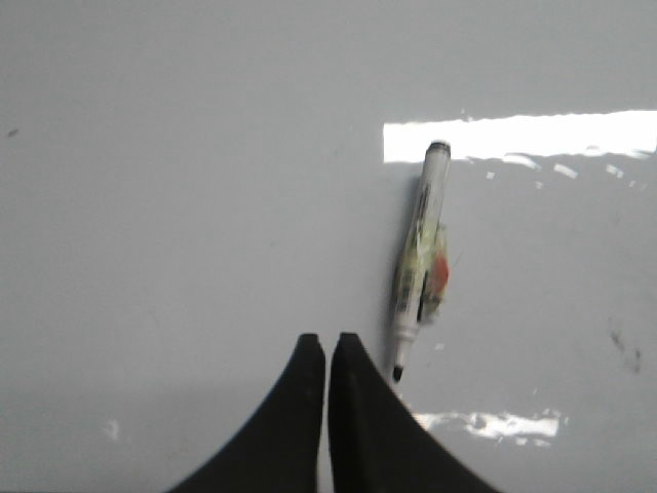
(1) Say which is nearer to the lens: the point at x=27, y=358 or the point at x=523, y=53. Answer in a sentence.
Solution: The point at x=27, y=358 is closest.
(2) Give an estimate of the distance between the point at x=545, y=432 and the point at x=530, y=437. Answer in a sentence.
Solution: It comes to 9 mm.
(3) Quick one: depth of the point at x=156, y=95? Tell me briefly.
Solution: About 346 mm.
